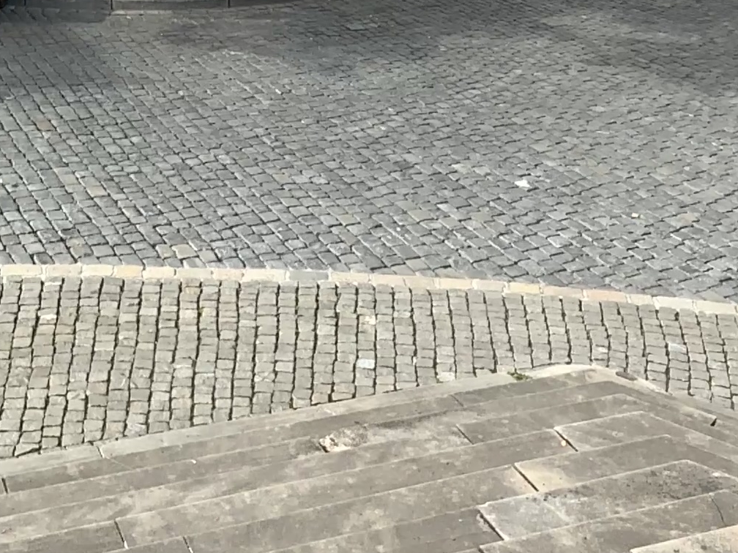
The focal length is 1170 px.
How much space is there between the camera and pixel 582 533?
298 centimetres

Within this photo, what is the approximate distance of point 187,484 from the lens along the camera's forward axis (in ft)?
13.3

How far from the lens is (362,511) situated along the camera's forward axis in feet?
11.3

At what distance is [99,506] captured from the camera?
3822 mm

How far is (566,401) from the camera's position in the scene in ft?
15.6

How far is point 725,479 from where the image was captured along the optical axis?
349cm
